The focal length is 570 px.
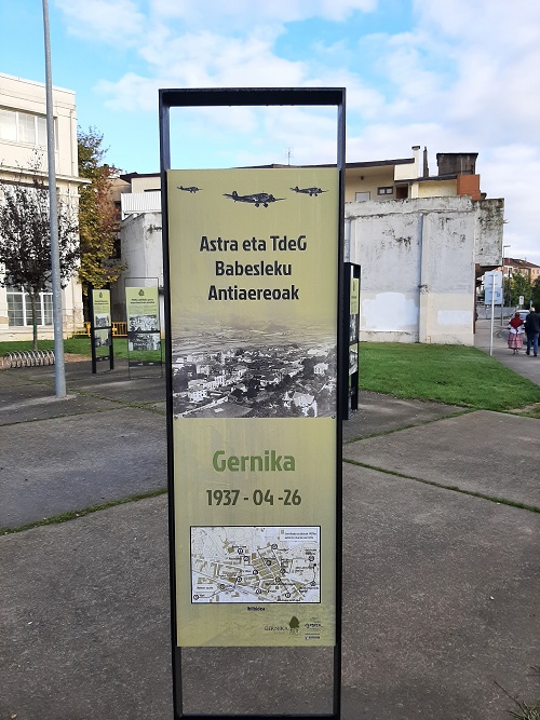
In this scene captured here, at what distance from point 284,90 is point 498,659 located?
3021mm

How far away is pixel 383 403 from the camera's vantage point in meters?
10.6

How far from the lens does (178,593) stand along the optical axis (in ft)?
7.98

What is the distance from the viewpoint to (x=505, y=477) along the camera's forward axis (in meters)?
6.25

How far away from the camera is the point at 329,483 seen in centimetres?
239

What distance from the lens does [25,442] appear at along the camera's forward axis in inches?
308

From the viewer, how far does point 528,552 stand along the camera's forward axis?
4379 millimetres

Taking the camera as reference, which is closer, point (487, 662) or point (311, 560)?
point (311, 560)

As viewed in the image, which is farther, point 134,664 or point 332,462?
point 134,664

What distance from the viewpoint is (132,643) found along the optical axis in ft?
10.5

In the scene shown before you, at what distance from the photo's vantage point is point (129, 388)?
12484mm

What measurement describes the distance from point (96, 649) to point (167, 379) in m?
1.83

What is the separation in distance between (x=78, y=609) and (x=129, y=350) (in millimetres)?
11046

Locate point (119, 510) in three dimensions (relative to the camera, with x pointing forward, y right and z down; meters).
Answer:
(5.22, -1.38, 1.37)

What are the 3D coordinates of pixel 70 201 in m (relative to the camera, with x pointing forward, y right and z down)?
(28.45, -9.92, -7.90)

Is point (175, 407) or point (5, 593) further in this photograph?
point (5, 593)

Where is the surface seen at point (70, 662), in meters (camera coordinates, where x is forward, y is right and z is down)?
(3.02, -1.05, 1.60)

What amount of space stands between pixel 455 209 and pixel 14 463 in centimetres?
2429

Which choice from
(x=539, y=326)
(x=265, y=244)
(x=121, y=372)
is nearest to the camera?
(x=265, y=244)

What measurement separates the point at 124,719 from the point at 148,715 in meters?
0.11

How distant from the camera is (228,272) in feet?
7.43

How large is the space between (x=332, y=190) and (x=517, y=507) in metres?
4.23

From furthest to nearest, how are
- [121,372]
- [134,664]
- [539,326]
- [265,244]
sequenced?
[539,326]
[121,372]
[134,664]
[265,244]
